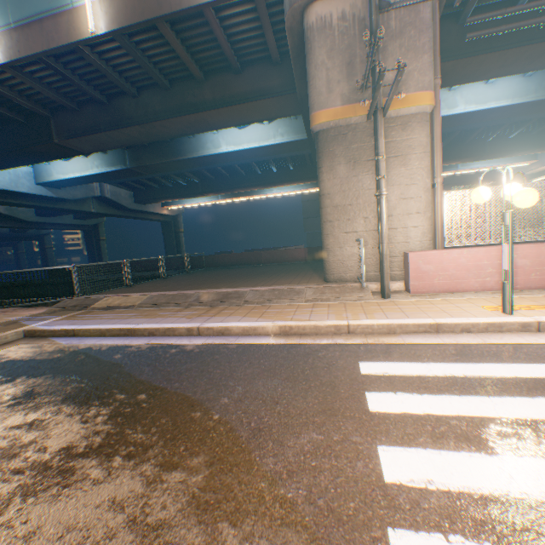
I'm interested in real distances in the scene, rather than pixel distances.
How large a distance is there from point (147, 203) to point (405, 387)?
36282mm

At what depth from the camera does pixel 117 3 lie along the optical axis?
938 centimetres

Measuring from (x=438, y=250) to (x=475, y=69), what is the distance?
400 inches

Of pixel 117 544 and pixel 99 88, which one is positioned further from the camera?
pixel 99 88

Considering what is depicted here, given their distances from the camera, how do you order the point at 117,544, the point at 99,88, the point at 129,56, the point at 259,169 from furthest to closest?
the point at 259,169 > the point at 99,88 > the point at 129,56 > the point at 117,544

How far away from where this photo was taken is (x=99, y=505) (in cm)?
186

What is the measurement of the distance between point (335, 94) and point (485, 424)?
8.16 m

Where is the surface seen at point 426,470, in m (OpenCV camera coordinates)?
(1.09, 1.40, 1.92)

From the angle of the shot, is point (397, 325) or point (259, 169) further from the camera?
point (259, 169)

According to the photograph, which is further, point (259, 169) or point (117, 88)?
point (259, 169)

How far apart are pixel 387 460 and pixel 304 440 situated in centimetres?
65

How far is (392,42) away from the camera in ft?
23.4

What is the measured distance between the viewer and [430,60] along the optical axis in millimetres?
7098

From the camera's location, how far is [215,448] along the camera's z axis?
231 centimetres

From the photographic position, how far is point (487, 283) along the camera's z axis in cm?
604

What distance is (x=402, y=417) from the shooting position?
250 centimetres

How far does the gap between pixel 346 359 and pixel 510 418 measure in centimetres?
176

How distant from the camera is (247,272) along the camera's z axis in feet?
46.0

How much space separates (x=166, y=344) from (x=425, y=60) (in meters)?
9.28

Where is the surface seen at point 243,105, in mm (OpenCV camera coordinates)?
(-1291, -7575, 12336)

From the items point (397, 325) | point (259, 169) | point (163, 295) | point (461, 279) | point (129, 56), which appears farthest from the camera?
point (259, 169)

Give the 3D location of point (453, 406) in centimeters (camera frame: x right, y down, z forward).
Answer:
(172, 128, 260)

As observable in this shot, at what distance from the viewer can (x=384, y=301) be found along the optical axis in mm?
6121
